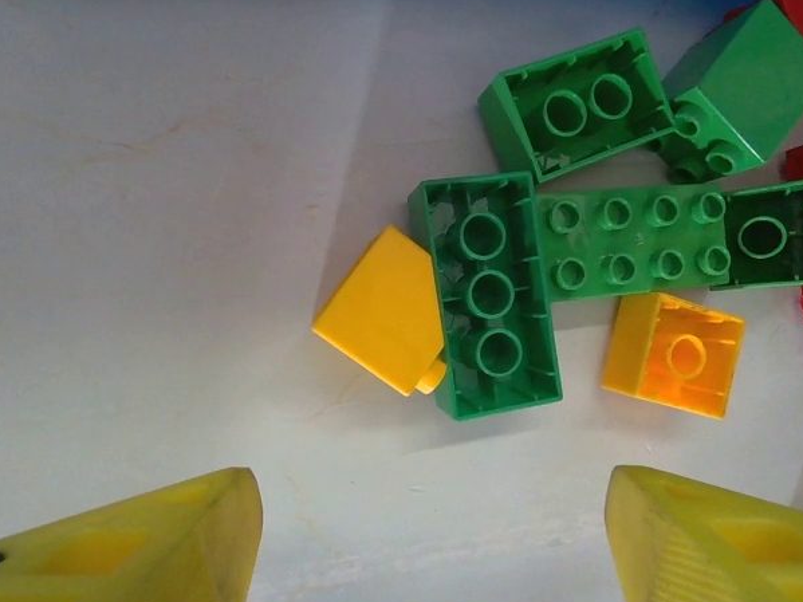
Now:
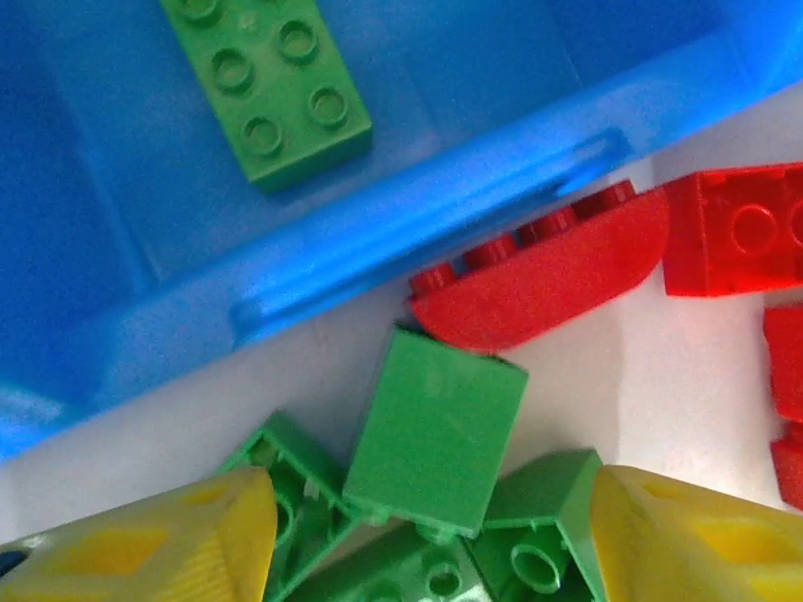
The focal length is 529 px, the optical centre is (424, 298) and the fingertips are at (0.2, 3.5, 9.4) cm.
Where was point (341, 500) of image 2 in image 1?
[669, 107]
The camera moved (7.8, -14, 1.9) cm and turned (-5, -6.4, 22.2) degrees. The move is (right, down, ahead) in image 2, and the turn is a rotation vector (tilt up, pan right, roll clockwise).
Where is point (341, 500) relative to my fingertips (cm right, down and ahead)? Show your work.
In image 1: (669, 107)
Lens distortion: small
Corrected for the turn = (669, 107) rotated by (5, 6.4, -22.2) degrees = (645, -58)
Disparity in y = -58 − 500 = -558 px
Pixels from centre = -58 − 298 = -356 px
Depth = (focal length × move down − pixels from centre × move ahead) ÷ disparity = (529 × (-14) − (-356) × 1.9) ÷ (-558) = (-7406 − (-676.4)) ÷ (-558) = -6729.6 ÷ (-558) = 12.1 cm
Right of the camera = (x − centre x) × depth ÷ focal length = (341 − 424) × 12.1 ÷ 529 = -1.9 cm
Down from the camera = (y − centre y) × depth ÷ focal length = (500 − 298) × 12.1 ÷ 529 = 4.6 cm
Offset = (right, down, depth) − fingertips = (-1.9, 4.6, 12.1) − (0.2, 3.5, 9.4) = (-2.1, 1.1, 2.7) cm
Between the fingers? no
